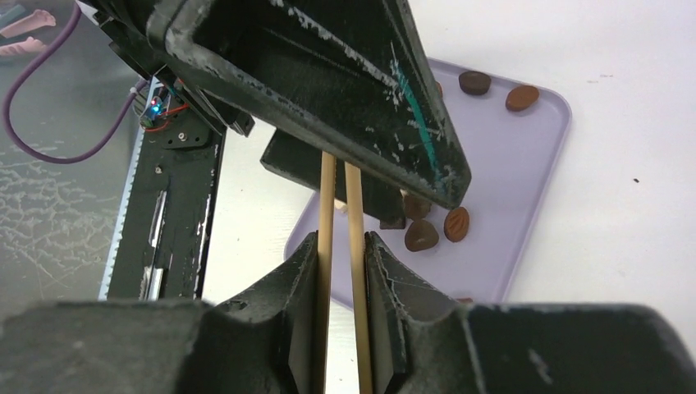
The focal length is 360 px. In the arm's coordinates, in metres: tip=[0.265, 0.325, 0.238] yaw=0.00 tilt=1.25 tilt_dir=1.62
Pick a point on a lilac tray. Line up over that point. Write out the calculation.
Lilac tray: pixel (510, 141)
Where the gripper would land: (342, 238)
Gap right in the picture ≈ 0.149 m
Gap up in the picture ≈ 0.157 m
Picture right, in the arm's axes = (cos(yaw), sin(yaw)) = (cos(0.00), sin(0.00)) = (1.000, 0.000)
Picture up, in the arm's axes = (-sin(yaw), cos(yaw)) = (0.000, 1.000)
Move = gap right × picture right + gap up × picture up = 0.149 × (1.000, 0.000) + 0.157 × (0.000, 1.000) = (0.149, 0.157) m
New position = tip + move = (0.265, 0.325) + (0.149, 0.157) = (0.414, 0.482) m
Distance to move = √(0.149² + 0.157²) = 0.216 m
Already lined up (within 0.02 m)? 0.216 ≥ 0.02, so no
